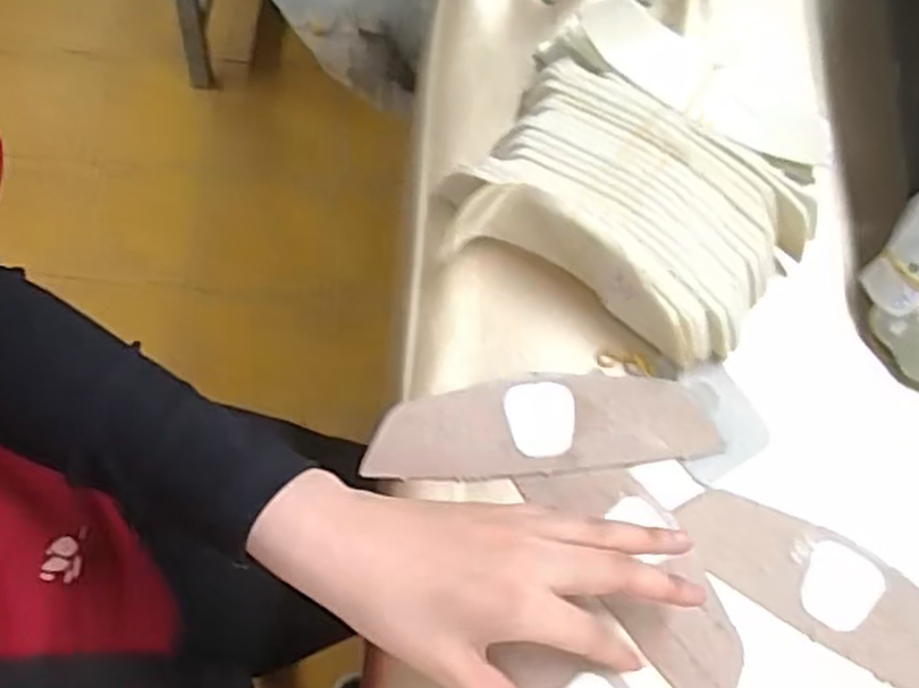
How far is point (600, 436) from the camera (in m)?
0.436
